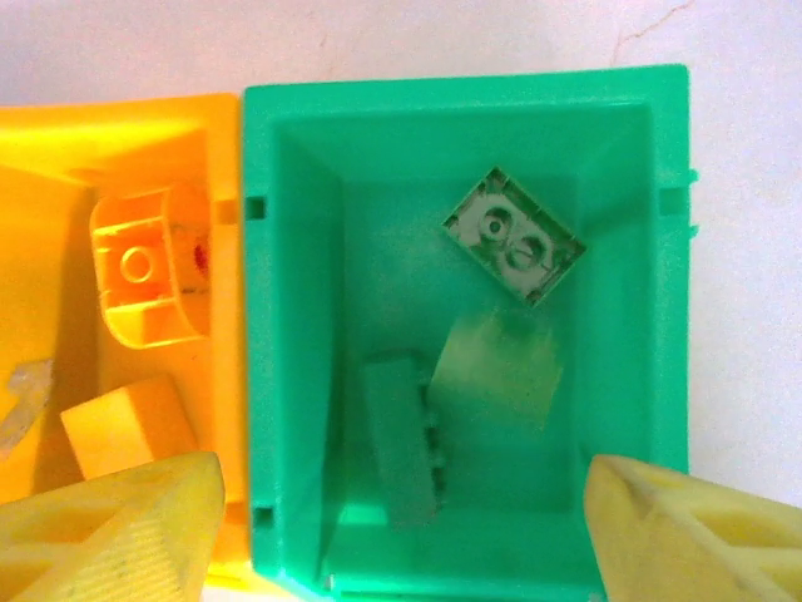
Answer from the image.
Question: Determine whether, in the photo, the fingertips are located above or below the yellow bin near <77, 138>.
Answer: Below.

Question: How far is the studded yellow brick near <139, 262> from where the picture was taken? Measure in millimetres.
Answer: 184 mm.

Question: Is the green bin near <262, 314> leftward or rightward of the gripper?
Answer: Left.

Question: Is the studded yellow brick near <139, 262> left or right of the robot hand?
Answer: Left.

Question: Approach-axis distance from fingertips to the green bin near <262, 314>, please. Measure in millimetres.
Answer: 55 mm.

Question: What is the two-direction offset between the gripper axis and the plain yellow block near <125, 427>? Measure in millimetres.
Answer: 112 mm left; 61 mm down.

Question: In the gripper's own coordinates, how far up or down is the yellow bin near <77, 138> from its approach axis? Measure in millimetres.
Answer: 49 mm up.

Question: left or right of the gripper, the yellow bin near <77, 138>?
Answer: Left.

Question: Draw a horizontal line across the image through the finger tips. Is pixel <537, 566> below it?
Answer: Yes.

